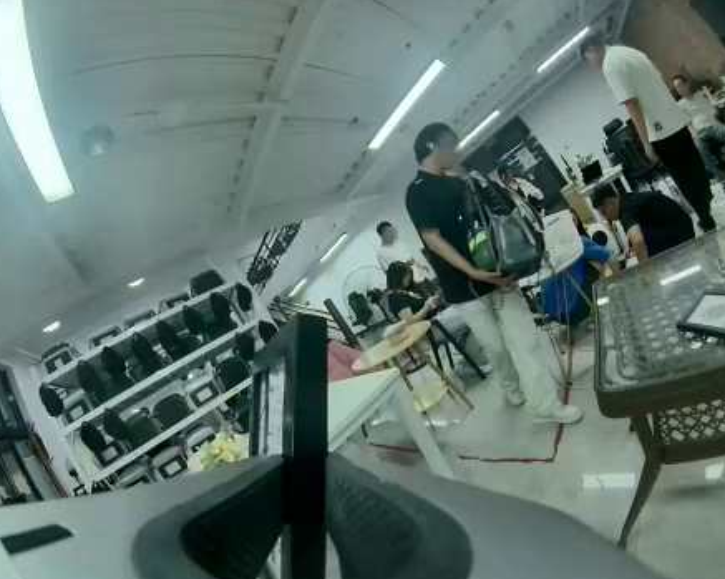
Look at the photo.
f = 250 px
(1) Is distance camera to the spot at pixel column 352, row 111 smaller than 4 m?
Solution: yes
(2) Measured from the camera, is the spot at pixel column 420, row 324 farther than the spot at pixel column 496, row 138?
Solution: no
(3) Tell me how far into the scene the spot at pixel column 120, row 188 sits, measured from the camera. Measure in m. Tell me briefly.
Solution: About 1.43 m from the camera.
(4) I need to know which of the spot at pixel column 345, row 103 and the spot at pixel column 481, row 405 is farther from the camera. Answer in a sentence.
Solution: It would be the spot at pixel column 345, row 103.
